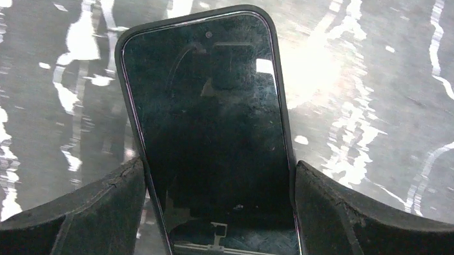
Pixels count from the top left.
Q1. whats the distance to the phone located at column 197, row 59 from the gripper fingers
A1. 2.2 inches

